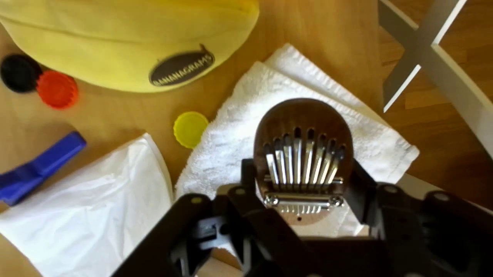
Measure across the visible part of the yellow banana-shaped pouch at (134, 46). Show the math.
Actual size ≈ 16.1 cm
Edge pixels: (17, 46), (240, 46)
Size in the image = 240 - 17 = 223 px
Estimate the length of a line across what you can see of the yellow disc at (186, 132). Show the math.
Actual size ≈ 3.2 cm
Edge pixels: (180, 145), (196, 112)
Size in the image = √((196 - 180)² + (145 - 112)²) = 37 px
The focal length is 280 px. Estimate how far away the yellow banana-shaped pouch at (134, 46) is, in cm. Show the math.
Depth = focal length × actual size / size in the image = 280 × 16.1 / 223 = 20.2 cm
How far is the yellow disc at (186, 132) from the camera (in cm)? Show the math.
Depth = focal length × actual size / size in the image = 280 × 3.2 / 37 = 24.2 cm
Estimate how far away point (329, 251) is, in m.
0.09
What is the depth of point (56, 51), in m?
0.20
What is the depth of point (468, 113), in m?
0.24
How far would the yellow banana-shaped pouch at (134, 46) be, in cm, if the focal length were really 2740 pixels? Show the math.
Depth = focal length × actual size / size in the image = 2740 × 16.1 / 223 = 197.8 cm
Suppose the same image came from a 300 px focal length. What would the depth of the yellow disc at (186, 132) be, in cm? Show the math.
Depth = focal length × actual size / size in the image = 300 × 3.2 / 37 = 25.9 cm
